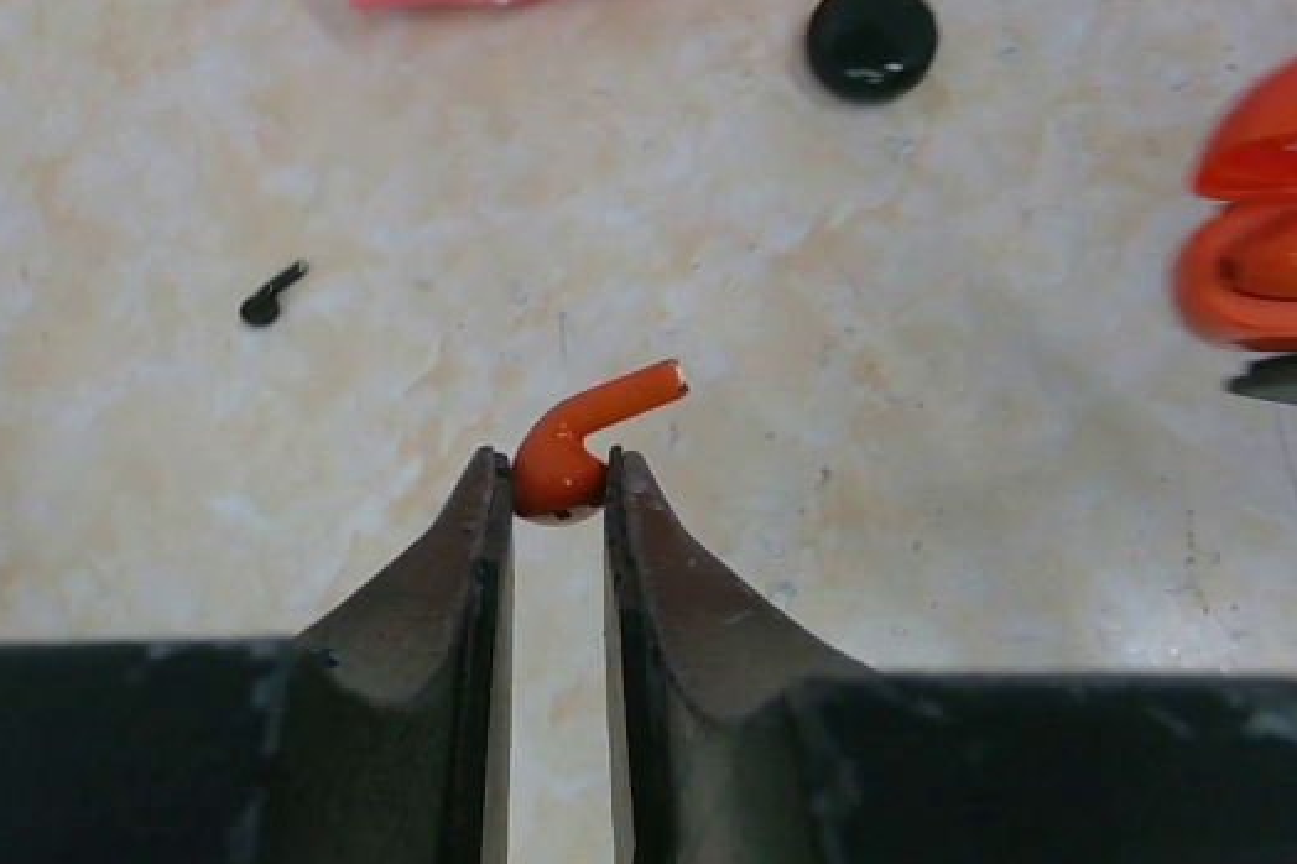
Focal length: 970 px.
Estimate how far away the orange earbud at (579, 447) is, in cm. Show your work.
True size: about 2.7 cm
Edges: (525, 519), (639, 370)
Size in the image = sqrt((639 - 525)^2 + (519 - 370)^2) = 188 px
Depth = focal length * true size / size in the image = 970 * 2.7 / 188 = 13.9 cm
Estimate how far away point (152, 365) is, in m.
0.386
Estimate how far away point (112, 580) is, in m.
0.363
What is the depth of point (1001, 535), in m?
0.318
